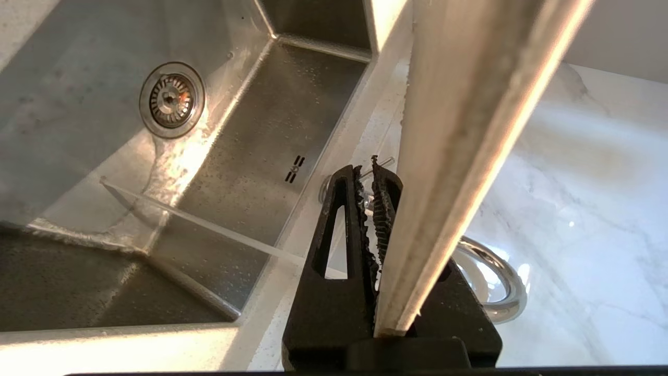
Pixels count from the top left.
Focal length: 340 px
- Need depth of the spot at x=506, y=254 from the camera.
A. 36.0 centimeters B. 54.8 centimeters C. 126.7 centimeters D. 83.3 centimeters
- B
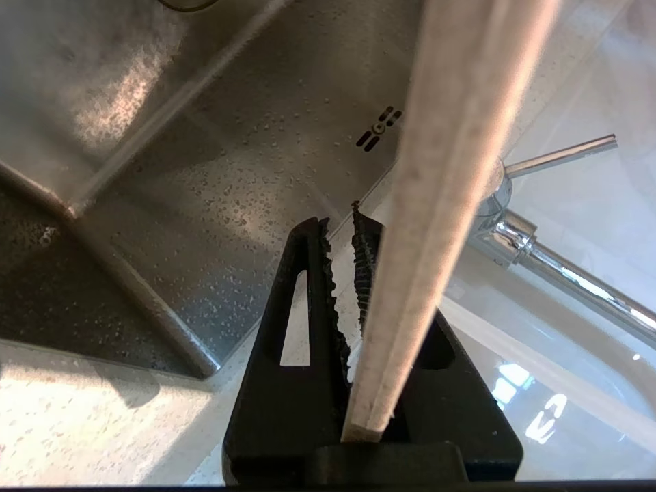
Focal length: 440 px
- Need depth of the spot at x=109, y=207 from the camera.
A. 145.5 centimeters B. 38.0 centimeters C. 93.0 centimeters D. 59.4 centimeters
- B
